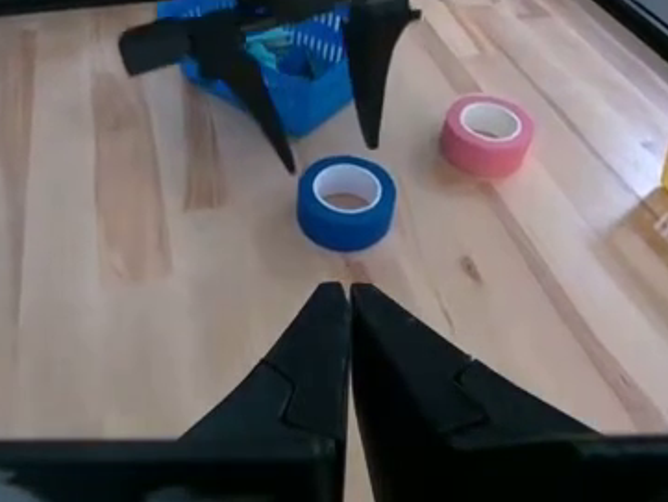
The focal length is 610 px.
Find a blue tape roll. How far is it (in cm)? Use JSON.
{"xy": [345, 228], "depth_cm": 35.7}
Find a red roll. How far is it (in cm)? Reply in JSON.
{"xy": [487, 130], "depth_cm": 44.3}
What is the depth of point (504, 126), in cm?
43.5
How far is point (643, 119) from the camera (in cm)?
47.1
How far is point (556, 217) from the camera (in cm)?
39.5
